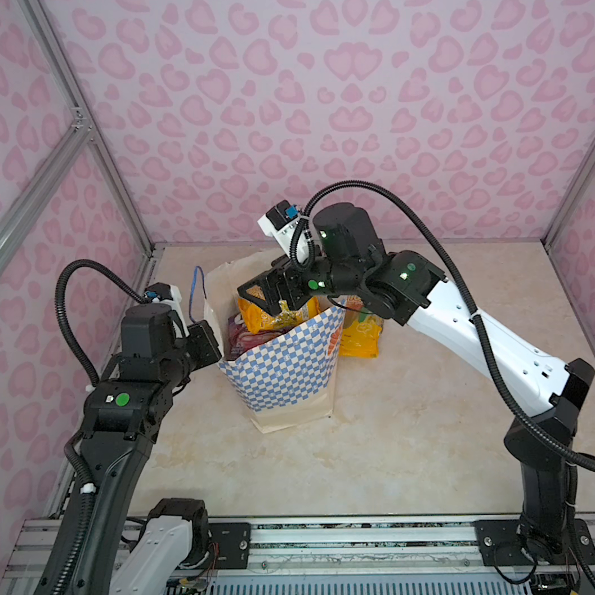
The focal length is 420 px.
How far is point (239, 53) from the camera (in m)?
0.869
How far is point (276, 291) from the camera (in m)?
0.593
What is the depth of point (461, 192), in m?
1.138
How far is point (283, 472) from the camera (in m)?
0.834
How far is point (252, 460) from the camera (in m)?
0.847
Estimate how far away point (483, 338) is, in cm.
47.9
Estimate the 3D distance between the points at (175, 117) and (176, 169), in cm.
14.0
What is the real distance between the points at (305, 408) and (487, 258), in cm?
70.6
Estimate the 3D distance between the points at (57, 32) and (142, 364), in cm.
72.2
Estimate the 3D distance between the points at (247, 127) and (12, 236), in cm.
52.7
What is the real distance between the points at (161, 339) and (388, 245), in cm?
80.6
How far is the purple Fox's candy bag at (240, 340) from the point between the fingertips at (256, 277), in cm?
24.0
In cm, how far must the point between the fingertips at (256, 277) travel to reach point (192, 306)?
11.7
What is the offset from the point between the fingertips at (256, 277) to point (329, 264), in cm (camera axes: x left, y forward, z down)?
-11.6, -10.0, -1.7
